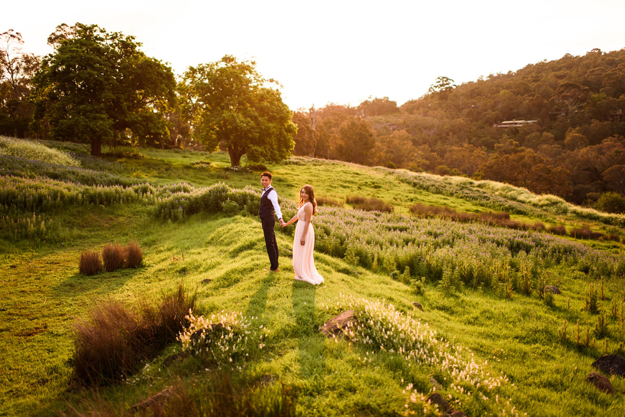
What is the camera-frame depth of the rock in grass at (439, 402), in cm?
354.9
